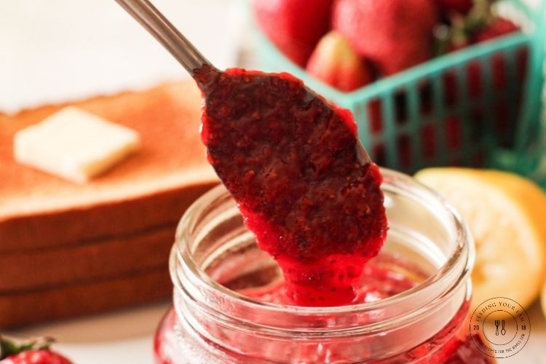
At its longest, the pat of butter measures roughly four centimetres.
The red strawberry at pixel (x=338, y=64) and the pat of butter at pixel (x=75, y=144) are nine centimetres apart.
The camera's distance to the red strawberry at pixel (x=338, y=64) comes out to forty-two centimetres.
